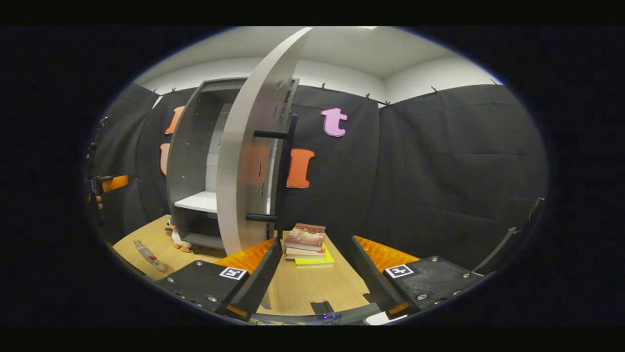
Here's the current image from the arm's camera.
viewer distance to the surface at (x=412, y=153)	833 millimetres
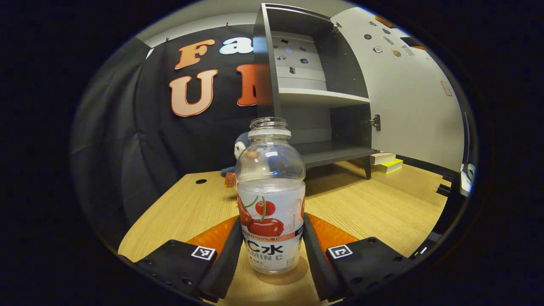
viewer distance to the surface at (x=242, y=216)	106 millimetres
